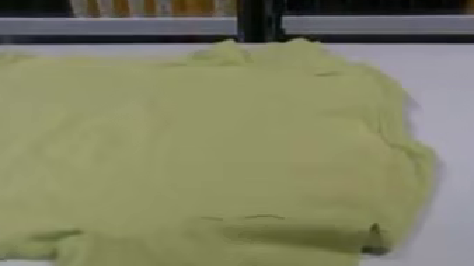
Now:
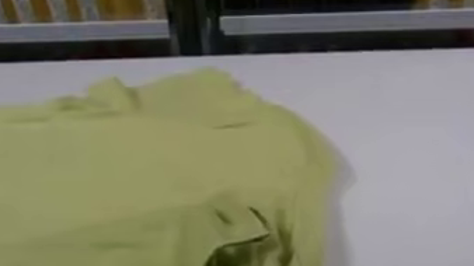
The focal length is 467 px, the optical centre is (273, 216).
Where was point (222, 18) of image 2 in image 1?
[284, 18]
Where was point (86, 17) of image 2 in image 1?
[160, 13]
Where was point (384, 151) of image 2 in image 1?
[453, 119]
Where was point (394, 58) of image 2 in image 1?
[455, 49]
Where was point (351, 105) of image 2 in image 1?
[420, 84]
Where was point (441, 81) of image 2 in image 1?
out of view
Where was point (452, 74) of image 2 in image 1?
out of view
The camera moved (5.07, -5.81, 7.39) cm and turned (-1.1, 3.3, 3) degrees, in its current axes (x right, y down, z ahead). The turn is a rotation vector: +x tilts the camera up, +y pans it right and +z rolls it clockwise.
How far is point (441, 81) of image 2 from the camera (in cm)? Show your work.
Match in image 1: out of view, so can't triangulate
Depth by eye ≈ 49.4 cm
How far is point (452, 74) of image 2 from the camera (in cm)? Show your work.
Match in image 1: out of view, so can't triangulate
Depth by eye ≈ 50.7 cm
